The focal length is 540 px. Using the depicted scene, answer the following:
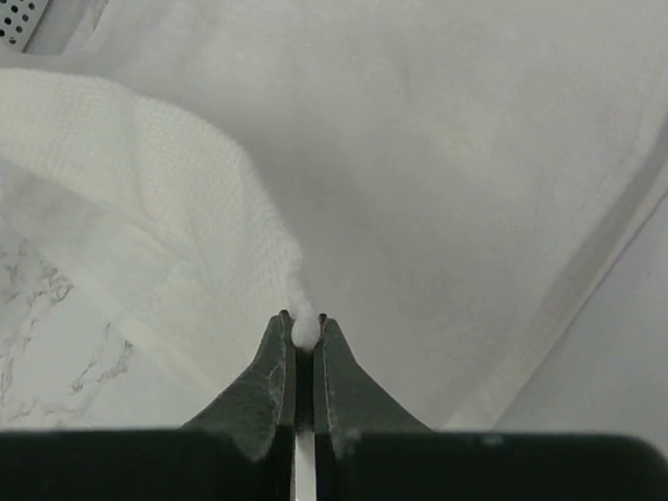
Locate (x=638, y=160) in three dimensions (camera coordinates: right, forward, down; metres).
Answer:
(0.139, 0.249, -0.041)

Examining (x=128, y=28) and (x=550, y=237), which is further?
(x=128, y=28)

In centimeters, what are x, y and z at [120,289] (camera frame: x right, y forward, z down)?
(-13.9, 34.3, 2.5)

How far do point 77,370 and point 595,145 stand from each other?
32.9cm

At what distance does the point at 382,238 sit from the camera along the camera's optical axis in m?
0.29

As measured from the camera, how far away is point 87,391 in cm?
33.5

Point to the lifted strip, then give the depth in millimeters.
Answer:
(125,158), 259 millimeters

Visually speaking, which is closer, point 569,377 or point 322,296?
point 569,377

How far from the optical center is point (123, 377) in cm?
32.6

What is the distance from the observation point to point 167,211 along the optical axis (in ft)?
0.81

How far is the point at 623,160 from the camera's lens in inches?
9.90

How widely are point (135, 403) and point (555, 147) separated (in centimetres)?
27.4

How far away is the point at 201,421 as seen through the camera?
0.08 m

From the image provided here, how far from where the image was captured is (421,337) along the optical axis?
26.4cm

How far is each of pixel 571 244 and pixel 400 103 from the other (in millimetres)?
120

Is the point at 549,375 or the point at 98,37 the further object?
the point at 98,37

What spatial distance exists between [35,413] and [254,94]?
0.840ft

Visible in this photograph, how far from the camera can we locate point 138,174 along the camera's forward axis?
0.26 meters
